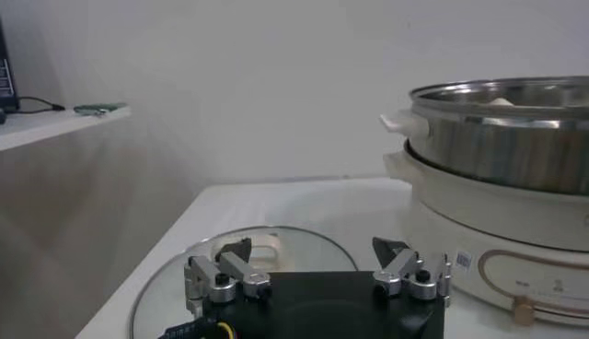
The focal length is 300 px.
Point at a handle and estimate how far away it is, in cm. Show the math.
Pixel: (406, 122)
Edge pixels: (383, 123), (428, 123)
Size in the image = 428 - 383 = 45 px
Physical size ≈ 4.9 cm
Distance = focal length × physical size / size in the image = 300 × 4.9 / 45 = 32.7 cm
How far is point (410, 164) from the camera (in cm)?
36.8
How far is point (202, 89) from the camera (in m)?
0.67
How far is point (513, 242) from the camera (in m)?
0.29
